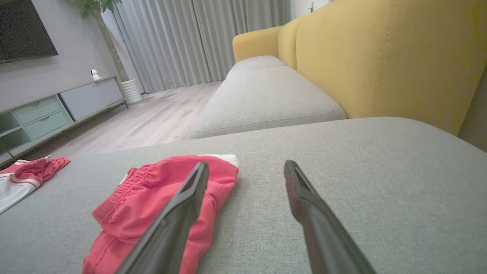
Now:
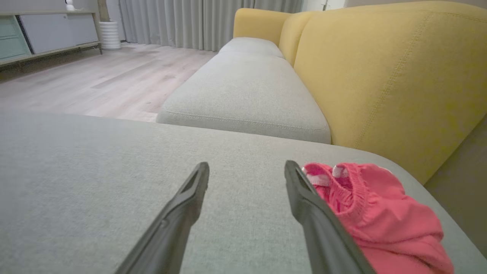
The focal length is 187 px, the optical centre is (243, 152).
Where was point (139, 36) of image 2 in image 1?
[155, 85]
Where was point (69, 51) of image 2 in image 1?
[102, 113]
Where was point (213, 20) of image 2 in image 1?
[214, 53]
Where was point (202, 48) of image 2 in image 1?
[210, 81]
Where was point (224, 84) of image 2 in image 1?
[237, 98]
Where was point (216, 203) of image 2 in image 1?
[252, 174]
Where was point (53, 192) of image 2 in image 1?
hidden
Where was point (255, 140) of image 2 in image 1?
[274, 130]
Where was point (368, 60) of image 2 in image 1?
[358, 38]
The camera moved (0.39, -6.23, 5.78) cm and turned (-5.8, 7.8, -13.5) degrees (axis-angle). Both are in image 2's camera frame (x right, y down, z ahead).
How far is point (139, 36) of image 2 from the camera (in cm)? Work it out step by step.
Same point in image 1: (155, 85)
Lens distortion: small
Corrected for the turn = (155, 85) rotated by (5.8, -7.8, 13.5) degrees = (140, 32)
Shift in y = 32 - 36 = -4 px, too small to triangulate
Depth by eye ≈ 330.2 cm
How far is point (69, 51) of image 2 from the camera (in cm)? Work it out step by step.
Same point in image 1: (102, 113)
Lens distortion: too large to triangulate
Depth by eye ≈ 238.1 cm
